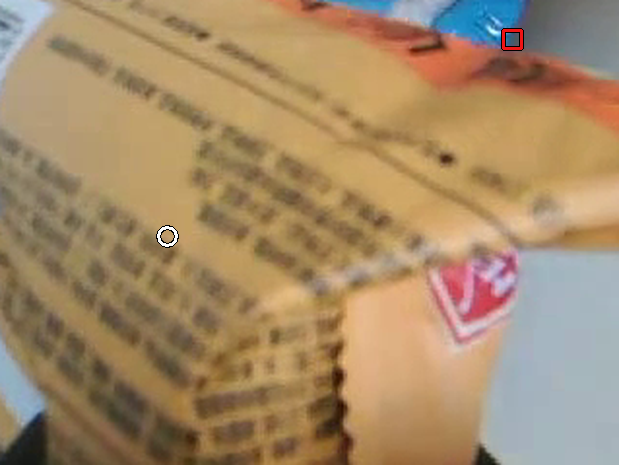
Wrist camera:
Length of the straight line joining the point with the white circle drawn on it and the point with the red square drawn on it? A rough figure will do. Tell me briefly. approx 289 mm
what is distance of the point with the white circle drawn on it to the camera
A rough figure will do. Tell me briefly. 75 mm or so.
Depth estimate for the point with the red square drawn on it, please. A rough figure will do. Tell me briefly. Around 343 mm.
